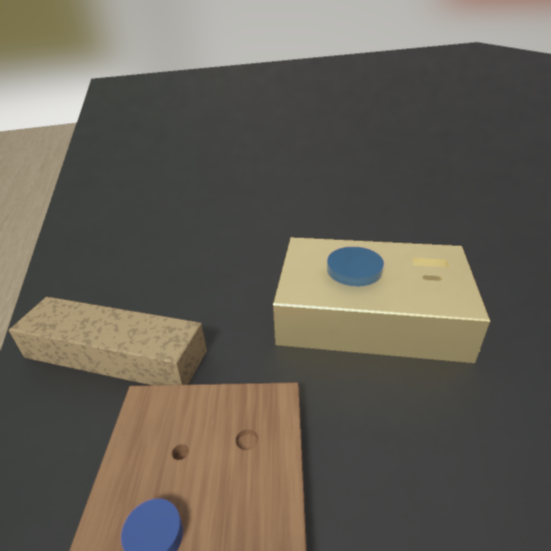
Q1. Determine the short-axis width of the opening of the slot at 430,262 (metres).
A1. 0.010 metres

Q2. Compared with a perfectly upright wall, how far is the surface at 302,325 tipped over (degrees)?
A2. 0 degrees

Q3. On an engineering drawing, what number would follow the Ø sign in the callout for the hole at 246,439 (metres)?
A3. 0.011 metres

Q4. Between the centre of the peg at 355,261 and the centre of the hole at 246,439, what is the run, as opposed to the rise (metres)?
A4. 0.129 metres

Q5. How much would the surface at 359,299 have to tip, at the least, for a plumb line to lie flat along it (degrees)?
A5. 90 degrees

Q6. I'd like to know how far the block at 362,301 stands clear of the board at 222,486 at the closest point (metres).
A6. 0.040 metres

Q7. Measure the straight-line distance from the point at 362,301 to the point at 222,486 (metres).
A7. 0.127 metres

